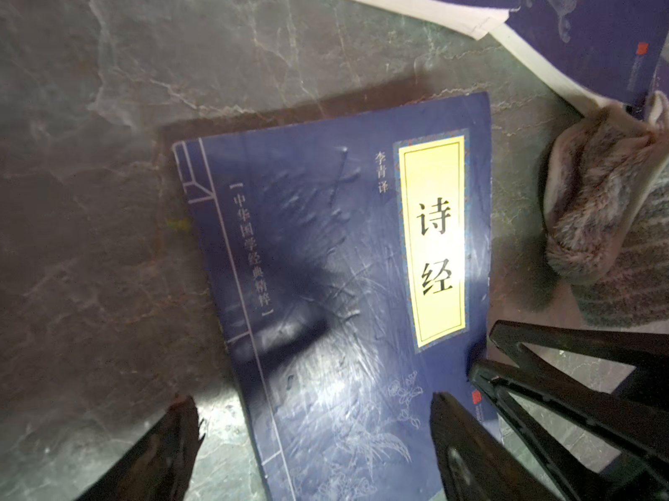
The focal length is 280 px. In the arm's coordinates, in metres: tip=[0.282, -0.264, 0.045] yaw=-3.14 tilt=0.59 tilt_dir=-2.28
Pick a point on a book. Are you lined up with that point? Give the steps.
Book: at (341, 211)
Where the gripper would land: (292, 376)
Error right in the picture ≈ 0.020 m
Error up in the picture ≈ 0.064 m
Picture right, in the arm's axes = (cos(yaw), sin(yaw)) = (cos(-3.14), sin(-3.14)) = (-1.000, -0.002)
Picture up, in the arm's axes = (-sin(yaw), cos(yaw)) = (0.002, -1.000)
Move = error right × picture right + error up × picture up = 0.020 × (-1.000, -0.002) + 0.064 × (0.002, -1.000) = (-0.020, -0.064) m
Target = tip + move = (0.282, -0.264) + (-0.020, -0.064) = (0.262, -0.328) m
Distance to move = √((-0.020)² + (-0.064)²) = 0.067 m
Lined up (within 0.02 m)? 0.067 ≥ 0.02, so no
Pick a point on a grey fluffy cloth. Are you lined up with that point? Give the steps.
Grey fluffy cloth: at (631, 241)
Where the gripper would land: (292, 376)
Error right in the picture ≈ 0.209 m
Error up in the picture ≈ 0.052 m
Picture right, in the arm's axes = (cos(yaw), sin(yaw)) = (cos(-3.14), sin(-3.14)) = (-1.000, -0.002)
Picture up, in the arm's axes = (-sin(yaw), cos(yaw)) = (0.002, -1.000)
Move = error right × picture right + error up × picture up = 0.209 × (-1.000, -0.002) + 0.052 × (0.002, -1.000) = (-0.209, -0.052) m
Target = tip + move = (0.282, -0.264) + (-0.209, -0.052) = (0.073, -0.316) m
Distance to move = √((-0.209)² + (-0.052)²) = 0.215 m
Lined up (within 0.02 m)? 0.215 ≥ 0.02, so no
